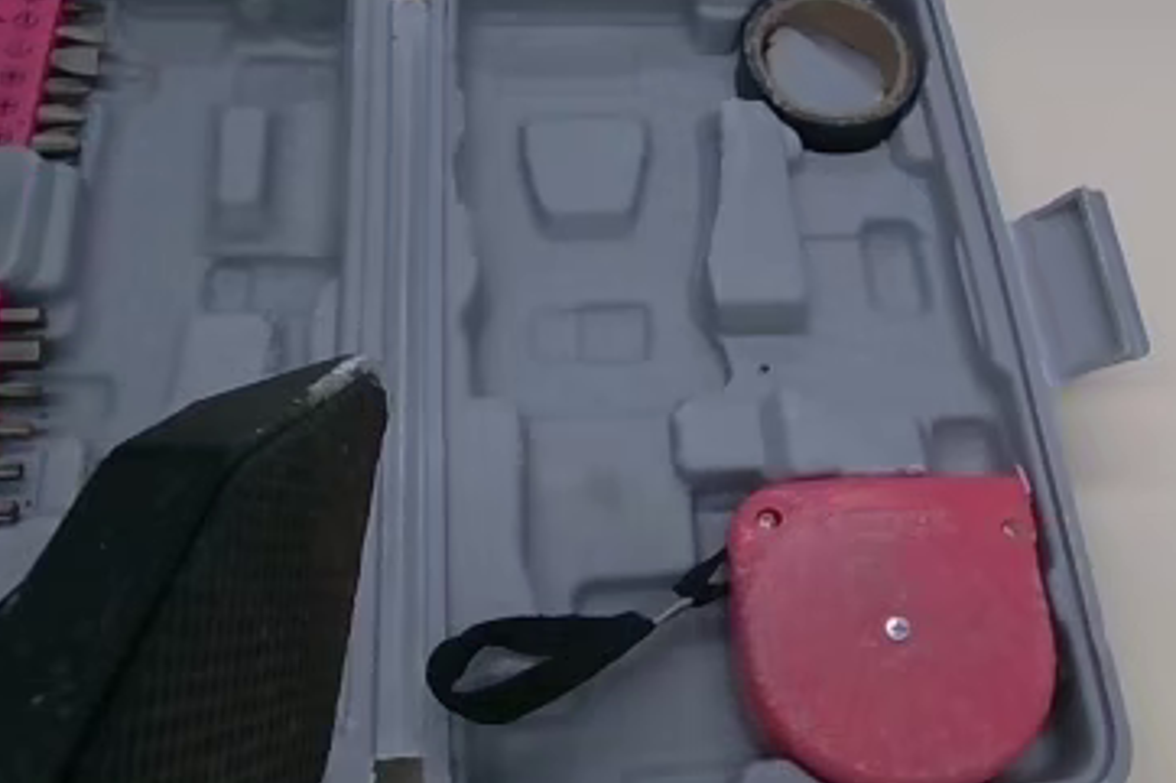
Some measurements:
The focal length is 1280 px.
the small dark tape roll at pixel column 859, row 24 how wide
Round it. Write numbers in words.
Four centimetres.
